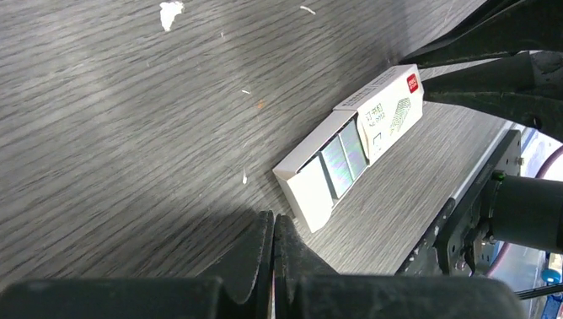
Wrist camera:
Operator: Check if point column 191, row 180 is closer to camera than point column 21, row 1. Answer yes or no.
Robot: no
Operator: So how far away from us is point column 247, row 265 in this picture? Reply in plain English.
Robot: That's 3.5 inches.
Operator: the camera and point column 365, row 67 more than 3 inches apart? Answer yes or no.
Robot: yes
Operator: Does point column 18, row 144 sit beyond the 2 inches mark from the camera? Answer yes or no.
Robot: yes
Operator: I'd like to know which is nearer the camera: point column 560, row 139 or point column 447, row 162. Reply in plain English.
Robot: The closer one is point column 560, row 139.
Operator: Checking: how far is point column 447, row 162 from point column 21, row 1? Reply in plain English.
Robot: I get 10.9 inches.
